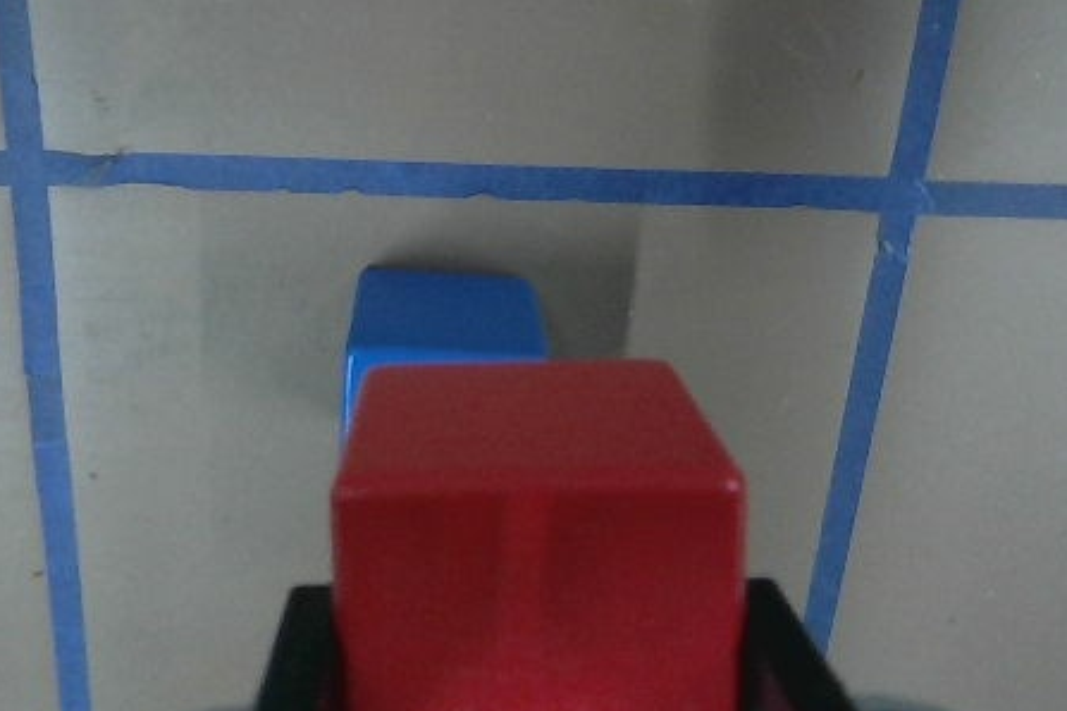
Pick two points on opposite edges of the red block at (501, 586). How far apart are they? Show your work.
Actual span ≈ 4.9 cm
Edges: (335, 586), (743, 586)
Apparent span = 743 - 335 = 408 px
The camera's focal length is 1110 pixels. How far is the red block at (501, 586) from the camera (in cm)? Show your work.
Depth = focal length * actual span / apparent span = 1110 * 4.9 / 408 = 13.3 cm
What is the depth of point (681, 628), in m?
0.132
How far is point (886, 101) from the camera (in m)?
0.294
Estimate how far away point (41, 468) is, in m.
0.329
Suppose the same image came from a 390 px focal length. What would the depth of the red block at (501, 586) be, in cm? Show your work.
Depth = focal length * actual span / apparent span = 390 * 4.9 / 408 = 4.7 cm
